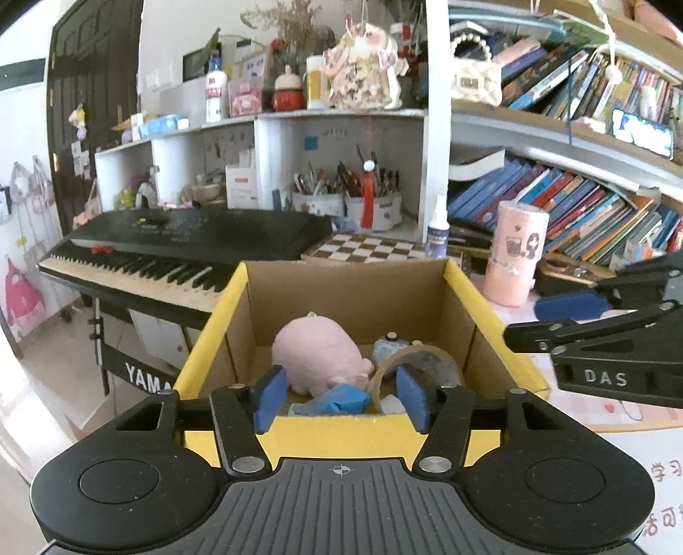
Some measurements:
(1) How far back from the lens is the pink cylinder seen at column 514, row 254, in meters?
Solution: 0.436 meters
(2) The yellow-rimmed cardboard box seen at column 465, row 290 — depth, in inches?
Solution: 11.7 inches
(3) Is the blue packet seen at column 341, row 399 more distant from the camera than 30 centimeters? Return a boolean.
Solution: false
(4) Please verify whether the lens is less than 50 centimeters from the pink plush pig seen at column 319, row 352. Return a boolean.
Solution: true
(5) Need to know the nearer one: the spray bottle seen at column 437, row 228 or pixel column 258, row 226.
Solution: the spray bottle seen at column 437, row 228
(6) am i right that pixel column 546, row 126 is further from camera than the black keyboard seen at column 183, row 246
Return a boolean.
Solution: false
